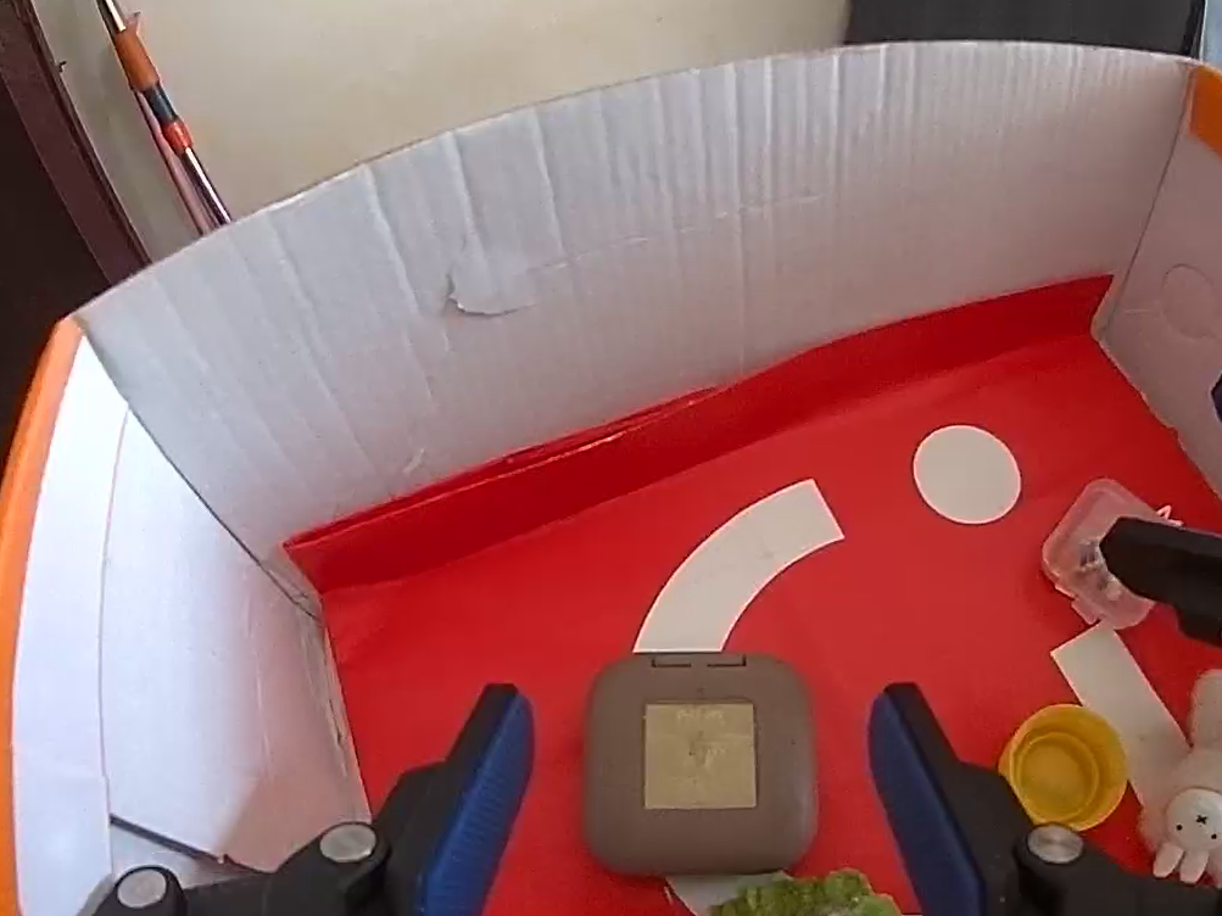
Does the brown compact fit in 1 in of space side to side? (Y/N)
N
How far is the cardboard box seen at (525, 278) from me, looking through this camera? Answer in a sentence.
The cardboard box seen at (525, 278) has a depth from the camera of 5.6 in.
